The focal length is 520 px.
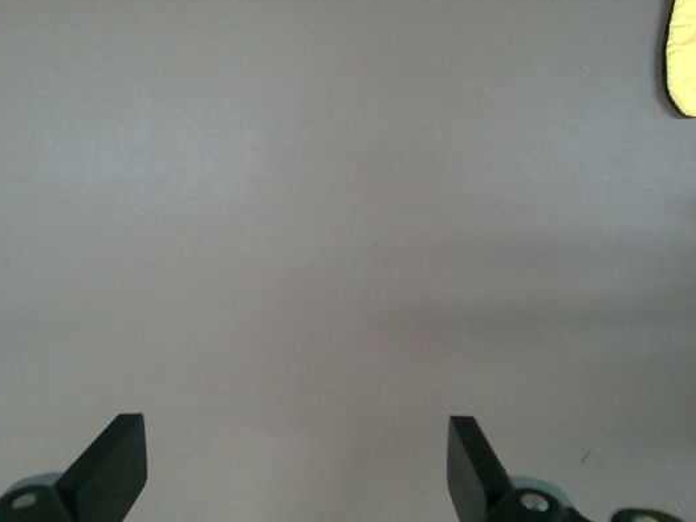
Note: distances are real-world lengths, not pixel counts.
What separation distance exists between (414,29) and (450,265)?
0.274 metres

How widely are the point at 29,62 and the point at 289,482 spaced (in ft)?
1.944

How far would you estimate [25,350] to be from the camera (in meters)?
0.616

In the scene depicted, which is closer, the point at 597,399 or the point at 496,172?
the point at 496,172

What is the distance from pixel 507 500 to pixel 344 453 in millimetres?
563

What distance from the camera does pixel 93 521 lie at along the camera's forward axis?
119mm

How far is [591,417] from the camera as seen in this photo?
0.645 metres

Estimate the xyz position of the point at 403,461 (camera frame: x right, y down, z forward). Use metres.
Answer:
(0.069, 0.250, 0.646)

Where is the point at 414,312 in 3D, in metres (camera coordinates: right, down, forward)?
(0.079, 0.061, 0.620)

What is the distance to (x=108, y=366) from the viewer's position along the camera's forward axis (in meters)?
0.621

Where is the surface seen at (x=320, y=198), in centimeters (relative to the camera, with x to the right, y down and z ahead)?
(-3.3, -7.4, 60.0)

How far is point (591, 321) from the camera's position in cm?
62.9

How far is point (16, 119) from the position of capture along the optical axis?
58.1 cm

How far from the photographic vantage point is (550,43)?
23.08 inches

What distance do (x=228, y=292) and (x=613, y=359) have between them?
1.554ft

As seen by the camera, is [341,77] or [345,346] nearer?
[341,77]

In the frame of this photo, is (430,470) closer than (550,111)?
No

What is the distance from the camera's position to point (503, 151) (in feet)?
1.968

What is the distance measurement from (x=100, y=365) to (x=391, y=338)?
1.178 ft

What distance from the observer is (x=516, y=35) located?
0.584 m

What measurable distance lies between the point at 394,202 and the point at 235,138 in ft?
0.654
